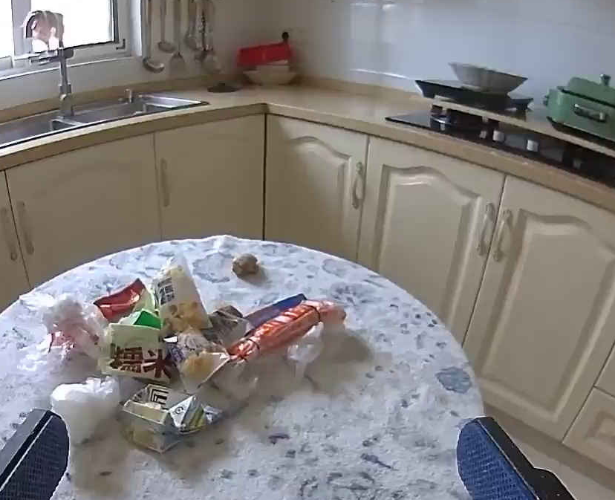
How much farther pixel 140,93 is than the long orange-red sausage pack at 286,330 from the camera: 1160 mm.
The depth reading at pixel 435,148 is 1162 mm.
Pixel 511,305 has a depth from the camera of 1157 mm.
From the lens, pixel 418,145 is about 1192 mm away.
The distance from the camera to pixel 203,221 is 1460 mm.
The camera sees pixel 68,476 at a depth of 332 mm.
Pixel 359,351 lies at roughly 523 mm from the camera.
